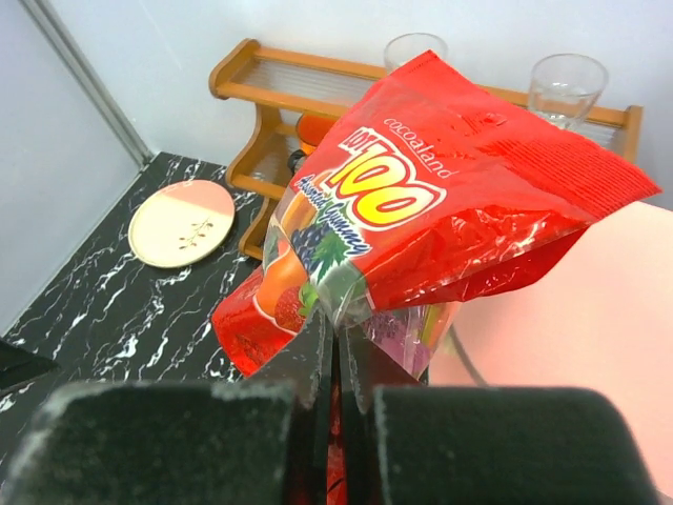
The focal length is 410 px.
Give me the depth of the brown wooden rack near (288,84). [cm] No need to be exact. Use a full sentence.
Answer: The distance from the camera to the brown wooden rack near (288,84) is 56 centimeters.
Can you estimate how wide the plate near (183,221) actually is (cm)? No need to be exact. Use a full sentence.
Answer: In reality, the plate near (183,221) is 21 centimeters wide.
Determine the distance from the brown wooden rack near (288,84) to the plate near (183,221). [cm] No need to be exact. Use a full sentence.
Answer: The real-world distance between the brown wooden rack near (288,84) and the plate near (183,221) is approximately 37 centimeters.
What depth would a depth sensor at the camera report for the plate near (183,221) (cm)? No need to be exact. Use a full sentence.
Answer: Measured from the camera, the plate near (183,221) is 80 centimeters away.
